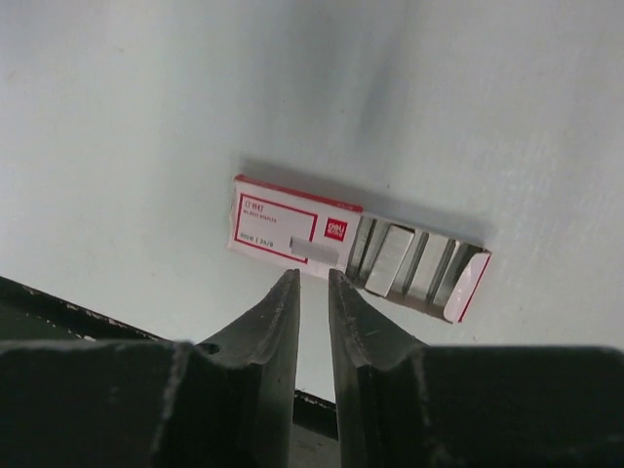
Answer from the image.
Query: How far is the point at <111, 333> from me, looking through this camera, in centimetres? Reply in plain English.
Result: Looks like 25.8 cm.
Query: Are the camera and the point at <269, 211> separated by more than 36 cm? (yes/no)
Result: no
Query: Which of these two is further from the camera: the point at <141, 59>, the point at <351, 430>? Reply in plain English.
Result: the point at <141, 59>
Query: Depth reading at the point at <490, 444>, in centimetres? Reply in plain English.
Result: I'd say 2.9 cm.
